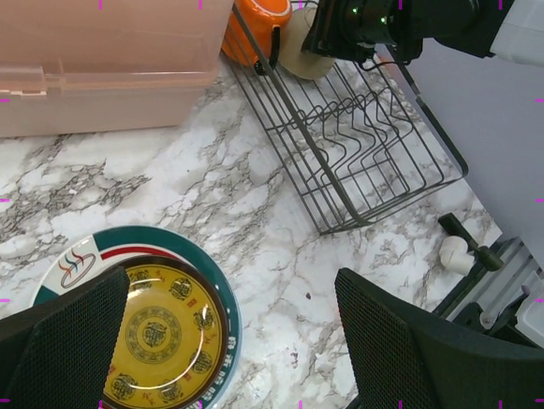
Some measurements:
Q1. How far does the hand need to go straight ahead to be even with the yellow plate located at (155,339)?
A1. 6.7 cm

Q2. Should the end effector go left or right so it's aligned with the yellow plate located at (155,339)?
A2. Left

